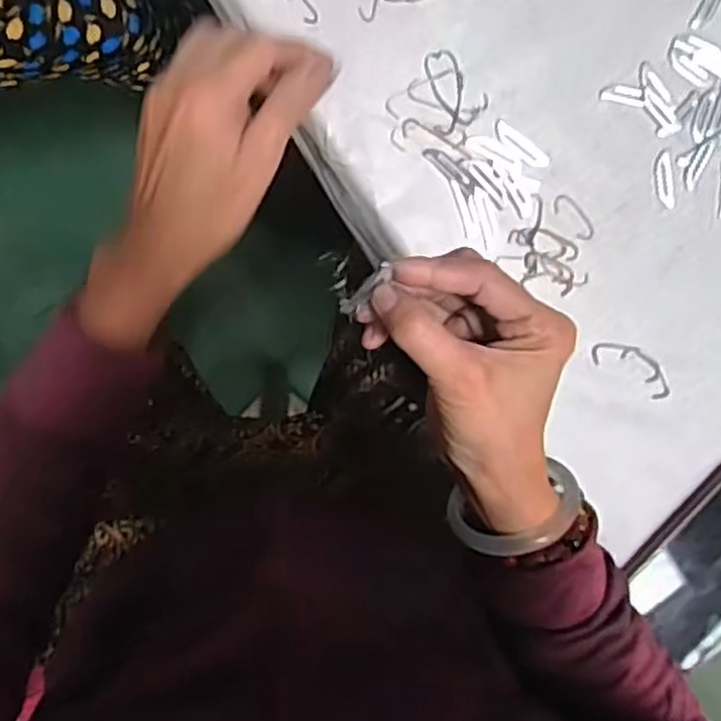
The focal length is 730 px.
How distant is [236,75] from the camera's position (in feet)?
1.008

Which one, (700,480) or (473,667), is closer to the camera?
(473,667)

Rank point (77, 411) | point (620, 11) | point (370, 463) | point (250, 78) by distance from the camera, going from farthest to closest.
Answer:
point (370, 463)
point (620, 11)
point (77, 411)
point (250, 78)

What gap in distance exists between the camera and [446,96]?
443mm

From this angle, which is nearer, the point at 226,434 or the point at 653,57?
the point at 653,57

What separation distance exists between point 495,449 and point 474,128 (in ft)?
0.741

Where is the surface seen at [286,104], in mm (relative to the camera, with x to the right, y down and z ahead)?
(-33, -116, 319)

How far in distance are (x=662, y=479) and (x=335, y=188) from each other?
287 mm

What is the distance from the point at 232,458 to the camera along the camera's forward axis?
0.586 meters

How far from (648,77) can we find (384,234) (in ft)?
0.638

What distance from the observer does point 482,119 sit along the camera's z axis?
0.448m

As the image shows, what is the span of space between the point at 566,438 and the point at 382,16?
29.3 centimetres

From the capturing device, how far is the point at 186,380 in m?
0.679

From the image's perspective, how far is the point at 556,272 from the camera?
0.466m

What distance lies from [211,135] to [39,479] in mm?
175

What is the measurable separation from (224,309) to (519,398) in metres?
0.916

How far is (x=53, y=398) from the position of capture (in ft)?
1.111

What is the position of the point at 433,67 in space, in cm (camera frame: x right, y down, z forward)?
(4.5, -18.2, 43.9)

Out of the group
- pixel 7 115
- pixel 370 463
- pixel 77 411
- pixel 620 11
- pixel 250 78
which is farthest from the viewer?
pixel 7 115

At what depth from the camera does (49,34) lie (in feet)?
1.994

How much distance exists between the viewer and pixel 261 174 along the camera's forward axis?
1.064ft

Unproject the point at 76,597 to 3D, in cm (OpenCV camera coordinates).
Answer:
(-20.4, 16.8, 52.9)
